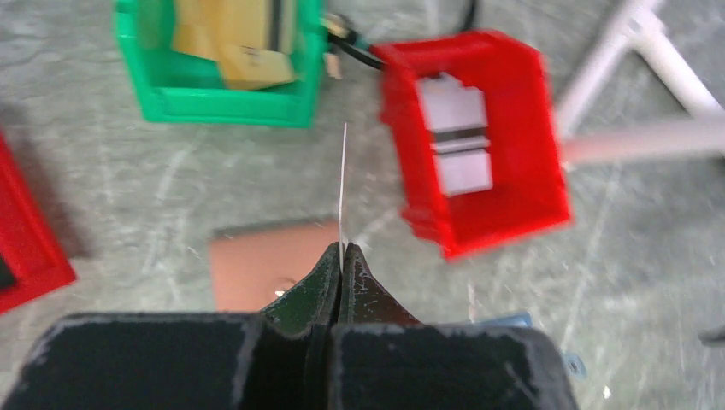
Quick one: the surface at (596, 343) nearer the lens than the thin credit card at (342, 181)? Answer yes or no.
no
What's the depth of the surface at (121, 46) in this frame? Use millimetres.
220 mm
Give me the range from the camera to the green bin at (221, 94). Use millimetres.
259 mm
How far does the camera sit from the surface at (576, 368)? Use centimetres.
40.1 cm
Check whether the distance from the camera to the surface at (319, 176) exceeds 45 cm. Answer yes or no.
no
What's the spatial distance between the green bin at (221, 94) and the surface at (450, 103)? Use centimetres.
20.2 cm
